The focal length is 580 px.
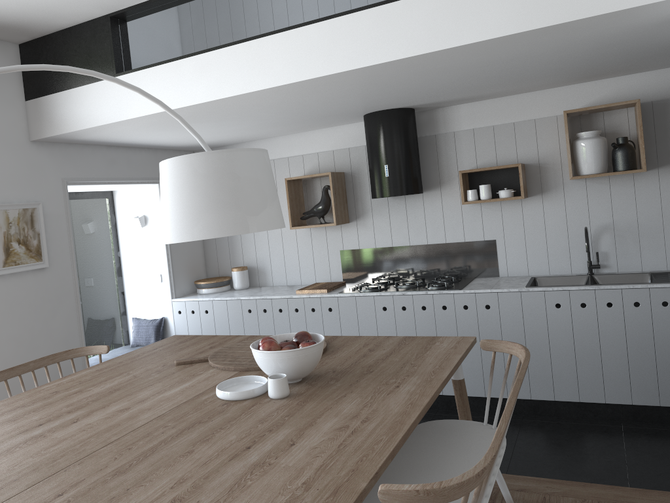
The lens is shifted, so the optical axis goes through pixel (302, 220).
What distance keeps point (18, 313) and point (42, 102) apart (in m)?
1.47

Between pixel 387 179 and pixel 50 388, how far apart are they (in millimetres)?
2807

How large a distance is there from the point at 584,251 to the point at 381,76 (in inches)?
87.2

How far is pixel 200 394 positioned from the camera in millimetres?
2363

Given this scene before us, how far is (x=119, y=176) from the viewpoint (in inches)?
193

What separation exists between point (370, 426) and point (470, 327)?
2.51m

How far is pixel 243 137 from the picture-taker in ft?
17.2

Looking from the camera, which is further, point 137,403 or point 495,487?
point 495,487

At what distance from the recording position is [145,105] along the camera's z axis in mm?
3651

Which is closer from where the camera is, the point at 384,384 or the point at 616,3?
the point at 384,384

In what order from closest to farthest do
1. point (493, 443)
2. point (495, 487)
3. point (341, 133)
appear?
1. point (493, 443)
2. point (495, 487)
3. point (341, 133)

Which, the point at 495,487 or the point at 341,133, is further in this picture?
the point at 341,133

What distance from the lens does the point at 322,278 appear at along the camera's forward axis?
17.3 feet

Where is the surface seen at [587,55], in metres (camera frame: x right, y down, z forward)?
(1.64, -0.94, 3.31)

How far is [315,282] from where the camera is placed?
5.32 meters

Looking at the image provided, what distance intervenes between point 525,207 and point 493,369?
2297 mm

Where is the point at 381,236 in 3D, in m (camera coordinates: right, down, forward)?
(0.69, 0.14, 5.00)

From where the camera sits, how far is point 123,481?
1.63 metres

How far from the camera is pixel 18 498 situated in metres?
1.60

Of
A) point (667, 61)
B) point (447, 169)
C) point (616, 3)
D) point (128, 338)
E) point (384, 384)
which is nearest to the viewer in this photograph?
point (384, 384)

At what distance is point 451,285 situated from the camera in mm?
4337

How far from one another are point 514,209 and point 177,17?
9.35ft

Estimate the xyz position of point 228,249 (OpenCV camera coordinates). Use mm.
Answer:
(-729, 284, 5732)
